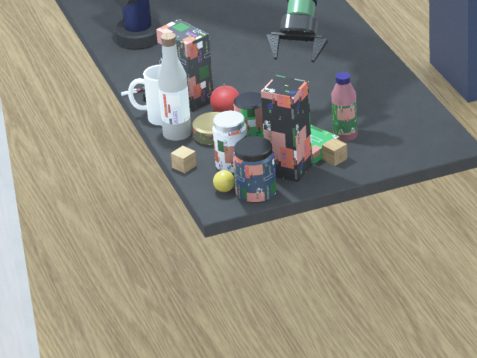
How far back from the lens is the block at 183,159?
12.4 ft
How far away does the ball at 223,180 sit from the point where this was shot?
12.1 ft
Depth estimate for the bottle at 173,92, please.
12.6 ft
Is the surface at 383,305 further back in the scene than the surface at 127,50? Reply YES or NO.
YES
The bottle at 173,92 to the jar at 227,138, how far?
0.6 ft
